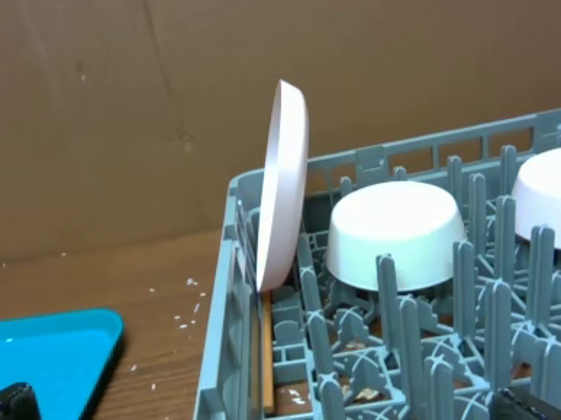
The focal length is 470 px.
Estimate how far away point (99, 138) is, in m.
0.603
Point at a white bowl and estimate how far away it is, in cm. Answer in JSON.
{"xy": [397, 219], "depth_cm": 35.4}
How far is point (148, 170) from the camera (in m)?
0.619
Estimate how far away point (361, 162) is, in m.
0.503
